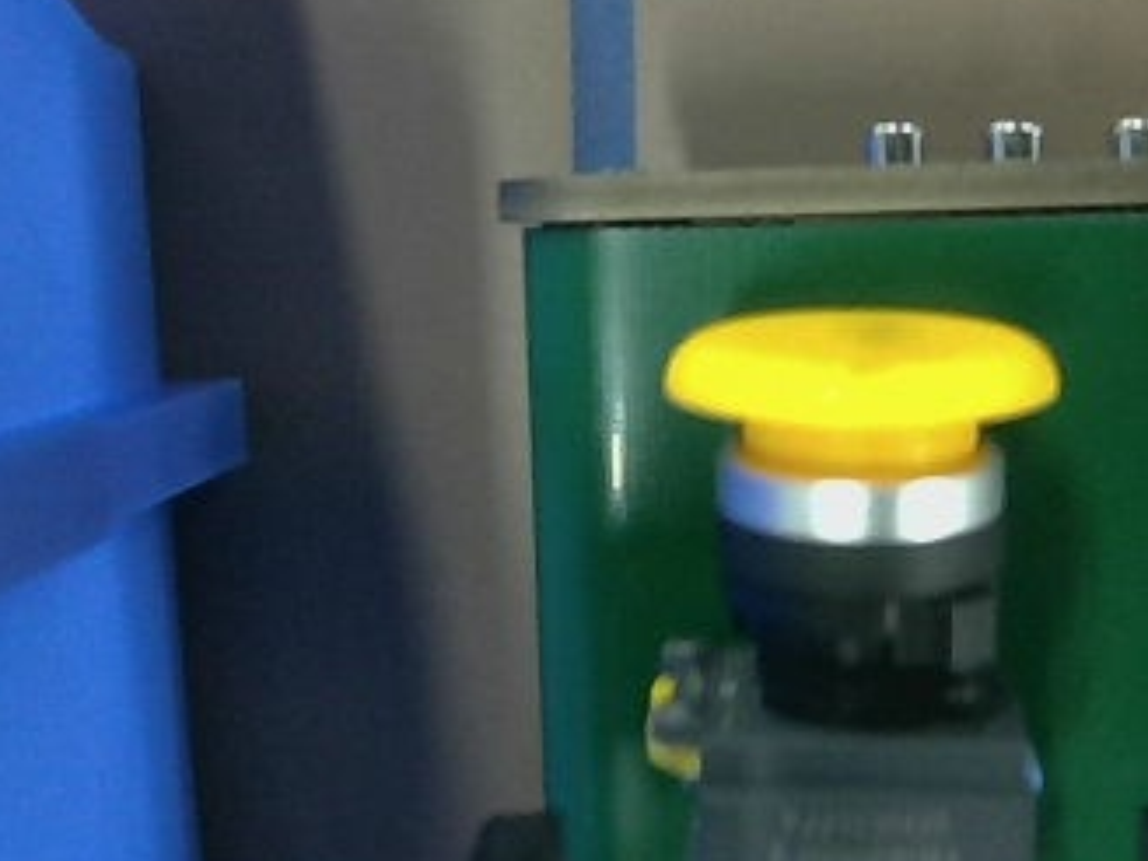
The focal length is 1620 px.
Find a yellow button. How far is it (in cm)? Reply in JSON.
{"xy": [862, 390], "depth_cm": 16.6}
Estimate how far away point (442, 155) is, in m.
0.251
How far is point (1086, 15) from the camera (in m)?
0.247
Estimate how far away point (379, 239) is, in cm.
25.2
